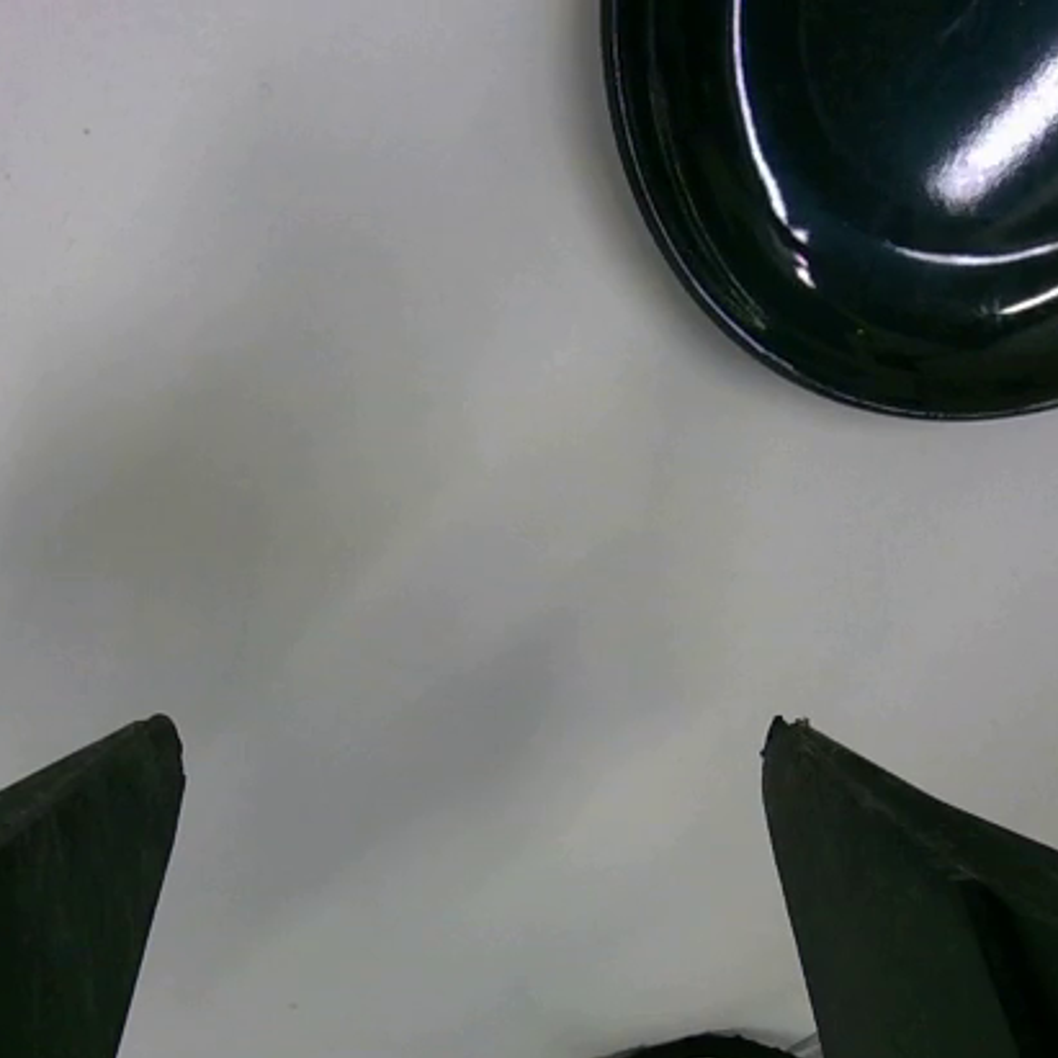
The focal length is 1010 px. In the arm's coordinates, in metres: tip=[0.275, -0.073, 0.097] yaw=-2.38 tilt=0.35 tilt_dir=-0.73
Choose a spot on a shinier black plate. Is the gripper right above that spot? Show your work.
Shinier black plate: at (953, 207)
Going straight down, the gripper lands at: (493, 496)
Error right in the picture ≈ 0.089 m
Error up in the picture ≈ 0.063 m
Picture right, in the arm's axes = (cos(yaw), sin(yaw)) = (cos(-2.38), sin(-2.38)) = (-0.724, -0.690)
Picture up, in the arm's axes = (-sin(yaw), cos(yaw)) = (0.690, -0.724)
Move = error right × picture right + error up × picture up = 0.089 × (-0.724, -0.690) + 0.063 × (0.690, -0.724) = (-0.021, -0.107) m
Target = tip + move = (0.275, -0.073) + (-0.021, -0.107) = (0.254, -0.180) m
Length of the move = √((-0.021)² + (-0.107)²) = 0.109 m
Lined up (within 0.02 m)? 0.109 ≥ 0.02, so no
